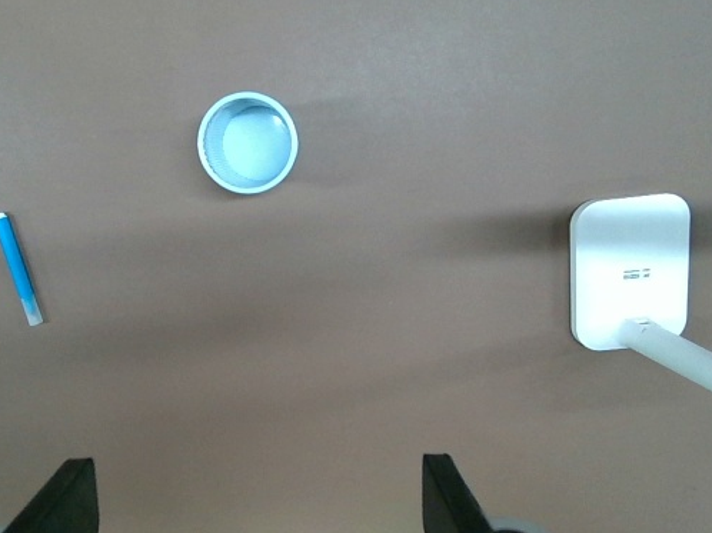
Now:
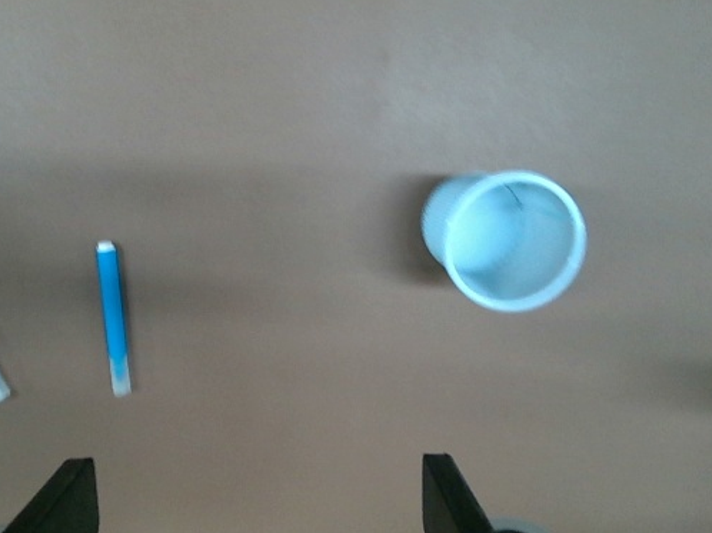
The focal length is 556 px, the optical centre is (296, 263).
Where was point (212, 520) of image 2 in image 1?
[127, 414]
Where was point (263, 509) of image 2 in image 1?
[163, 398]
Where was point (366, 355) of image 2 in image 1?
[207, 261]
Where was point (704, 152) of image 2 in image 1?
[415, 55]
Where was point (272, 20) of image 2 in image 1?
[76, 27]
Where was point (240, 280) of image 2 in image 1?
[101, 222]
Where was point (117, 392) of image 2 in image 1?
[33, 324]
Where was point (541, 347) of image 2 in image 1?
[336, 230]
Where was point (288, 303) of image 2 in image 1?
[139, 233]
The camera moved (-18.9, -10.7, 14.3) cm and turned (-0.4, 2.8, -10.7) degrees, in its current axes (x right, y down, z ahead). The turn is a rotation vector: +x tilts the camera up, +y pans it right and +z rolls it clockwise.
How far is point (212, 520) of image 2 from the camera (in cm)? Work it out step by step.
Same point in image 1: (127, 414)
Lens distortion: small
With the camera's turn undone = (127, 414) rotated by (0.4, -2.8, 10.7) degrees = (72, 375)
Shift in y = 375 - 520 = -145 px
Pixels from centre = 375 - 263 = 112 px
Depth = (focal length * move down - pixels from centre * move ahead) / shift = (556 * (-10.7) - 112 * 14.3) / (-145) = (-5949.2 - 1601.6) / (-145) = -7550.8 / (-145) = 52.1 cm
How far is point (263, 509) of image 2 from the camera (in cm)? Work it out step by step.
Same point in image 1: (163, 398)
Lens distortion: small
With the camera's turn undone = (163, 398) rotated by (0.4, -2.8, 10.7) degrees = (111, 366)
Shift in x = 111 - 263 = -152 px
Pixels from centre = 111 - 296 = -185 px
Depth = (focal length * move right - pixels from centre * move ahead) / shift = (556 * (-18.9) - (-185) * 14.3) / (-152) = (-10508.4 - (-2645.5)) / (-152) = -7862.9 / (-152) = 51.7 cm
